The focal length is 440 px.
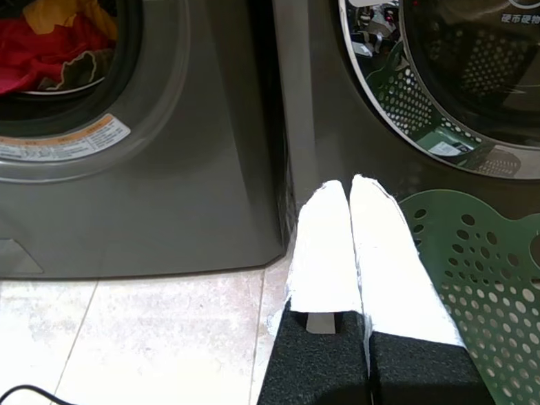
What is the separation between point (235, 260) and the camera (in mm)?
839

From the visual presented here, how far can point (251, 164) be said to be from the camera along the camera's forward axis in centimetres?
66.3

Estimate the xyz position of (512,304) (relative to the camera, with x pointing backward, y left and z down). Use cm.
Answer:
(-54.5, -30.8, 13.0)

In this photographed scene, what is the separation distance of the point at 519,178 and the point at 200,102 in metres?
0.426

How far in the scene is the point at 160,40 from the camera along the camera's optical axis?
0.546 metres

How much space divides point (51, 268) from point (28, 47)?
387 millimetres

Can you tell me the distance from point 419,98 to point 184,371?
0.564m

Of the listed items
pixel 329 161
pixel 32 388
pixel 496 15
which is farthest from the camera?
pixel 32 388

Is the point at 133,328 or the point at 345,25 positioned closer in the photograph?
the point at 345,25

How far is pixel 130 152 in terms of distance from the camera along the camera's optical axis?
0.644 metres

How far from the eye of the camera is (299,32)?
0.482m

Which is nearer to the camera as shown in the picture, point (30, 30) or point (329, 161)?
point (329, 161)

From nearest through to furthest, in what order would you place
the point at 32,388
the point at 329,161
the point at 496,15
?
the point at 496,15, the point at 329,161, the point at 32,388

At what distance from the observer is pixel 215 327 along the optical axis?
79.8cm

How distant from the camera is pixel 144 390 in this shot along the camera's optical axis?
73.9 cm

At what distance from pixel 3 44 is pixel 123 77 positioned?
0.299m

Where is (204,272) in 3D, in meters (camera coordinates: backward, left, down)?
(-0.876, 0.127, 0.134)

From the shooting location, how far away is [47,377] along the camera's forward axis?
0.776 meters

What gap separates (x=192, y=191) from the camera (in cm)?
69.6

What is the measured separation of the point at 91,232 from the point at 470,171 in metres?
0.602

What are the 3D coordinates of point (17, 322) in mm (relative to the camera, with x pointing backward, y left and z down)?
(-854, 462, 219)

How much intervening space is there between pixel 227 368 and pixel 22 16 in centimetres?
69.1

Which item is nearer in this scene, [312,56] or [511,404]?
[312,56]
